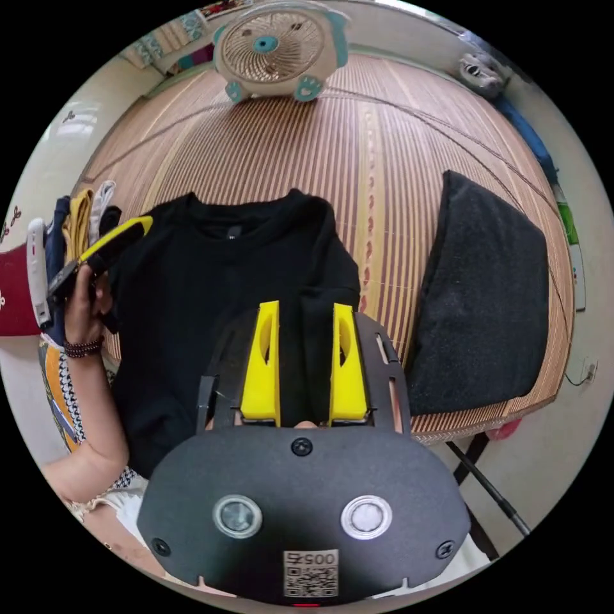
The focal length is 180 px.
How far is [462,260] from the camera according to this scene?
0.189m

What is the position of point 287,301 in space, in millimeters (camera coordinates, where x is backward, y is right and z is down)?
(-243, -30, -12)

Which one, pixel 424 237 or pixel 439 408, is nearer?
pixel 439 408

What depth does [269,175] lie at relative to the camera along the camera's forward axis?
25.9cm

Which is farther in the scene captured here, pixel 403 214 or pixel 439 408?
pixel 403 214

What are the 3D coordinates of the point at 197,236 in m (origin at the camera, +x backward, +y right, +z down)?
(-0.248, -0.184, -0.122)

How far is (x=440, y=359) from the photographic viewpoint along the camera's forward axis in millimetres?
196

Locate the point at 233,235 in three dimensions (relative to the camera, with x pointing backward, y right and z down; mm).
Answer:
(-258, -122, -120)

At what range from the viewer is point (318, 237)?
23.3 centimetres

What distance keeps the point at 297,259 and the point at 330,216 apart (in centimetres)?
7.7

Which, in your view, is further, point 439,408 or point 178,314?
point 178,314

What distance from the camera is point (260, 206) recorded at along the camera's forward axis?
0.824 feet

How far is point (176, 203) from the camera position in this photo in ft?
0.810

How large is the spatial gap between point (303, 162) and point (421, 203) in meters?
0.218

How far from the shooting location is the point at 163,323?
26.7cm

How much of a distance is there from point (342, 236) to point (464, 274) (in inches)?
7.44

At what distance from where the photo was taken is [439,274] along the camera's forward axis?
0.638 feet

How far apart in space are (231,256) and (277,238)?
0.250ft

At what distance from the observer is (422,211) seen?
0.780 ft

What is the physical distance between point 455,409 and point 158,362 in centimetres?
53.5

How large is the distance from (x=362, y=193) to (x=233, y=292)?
0.257m
